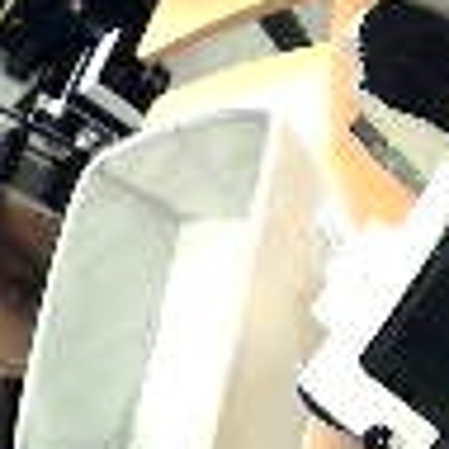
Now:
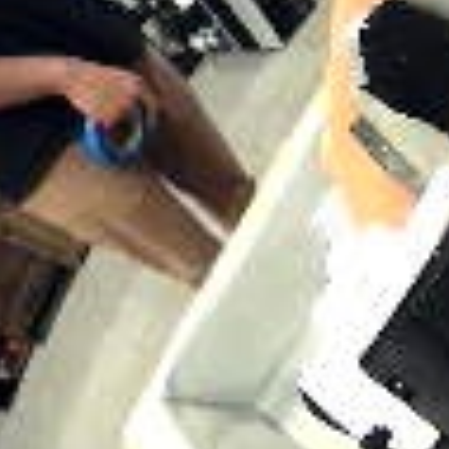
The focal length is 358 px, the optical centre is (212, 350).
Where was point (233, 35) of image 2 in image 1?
[108, 126]
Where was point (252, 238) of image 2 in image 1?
[45, 333]
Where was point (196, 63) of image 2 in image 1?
[84, 162]
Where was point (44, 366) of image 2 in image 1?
out of view
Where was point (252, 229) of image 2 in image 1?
[43, 326]
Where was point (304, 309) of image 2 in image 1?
[133, 367]
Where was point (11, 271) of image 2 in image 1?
out of view
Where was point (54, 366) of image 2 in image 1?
out of view
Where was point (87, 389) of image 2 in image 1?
out of view
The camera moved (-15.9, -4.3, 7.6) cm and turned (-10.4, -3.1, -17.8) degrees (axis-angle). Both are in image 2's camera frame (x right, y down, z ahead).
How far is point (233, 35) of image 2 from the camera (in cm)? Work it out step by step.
Same point in image 1: (108, 126)
Lens distortion: too large to triangulate
Depth ≈ 166.4 cm
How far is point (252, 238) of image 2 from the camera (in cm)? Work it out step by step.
Same point in image 1: (45, 333)
Lens distortion: too large to triangulate
Depth ≈ 26.3 cm
